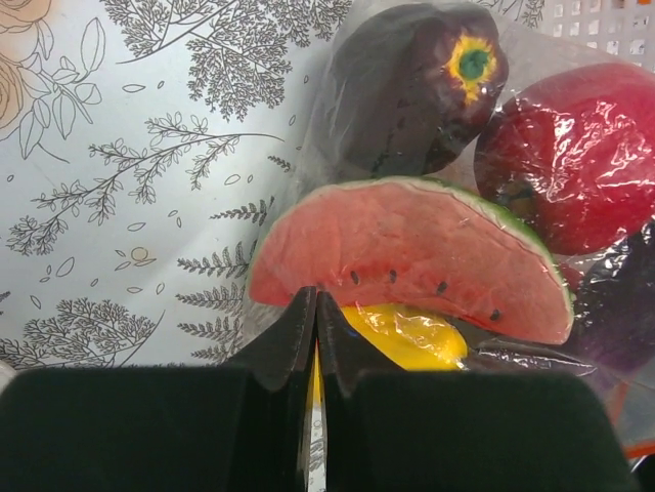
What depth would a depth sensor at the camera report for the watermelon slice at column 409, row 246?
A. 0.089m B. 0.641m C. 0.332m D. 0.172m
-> D. 0.172m
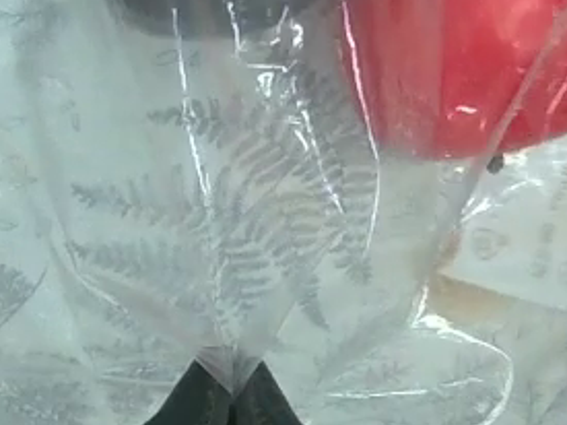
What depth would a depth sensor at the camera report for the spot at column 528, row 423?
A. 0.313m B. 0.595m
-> A. 0.313m
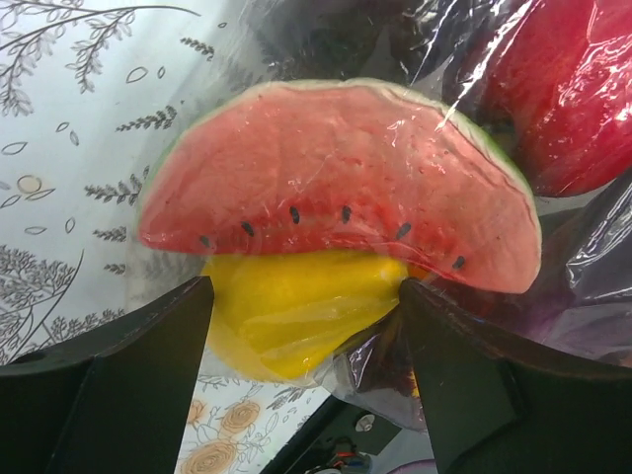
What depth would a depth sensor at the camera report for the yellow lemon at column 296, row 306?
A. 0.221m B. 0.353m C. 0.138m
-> C. 0.138m
